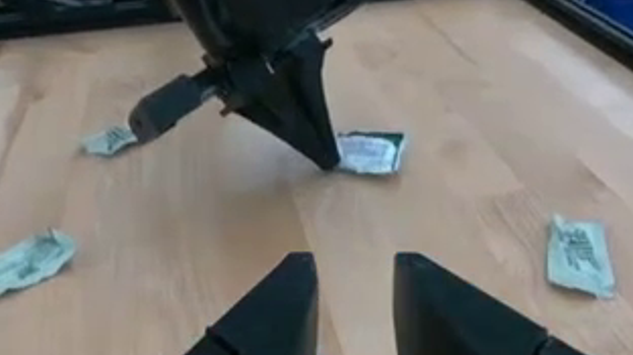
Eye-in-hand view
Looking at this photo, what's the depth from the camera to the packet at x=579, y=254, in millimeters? 342 millimeters
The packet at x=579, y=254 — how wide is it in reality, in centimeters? 3.2 centimeters
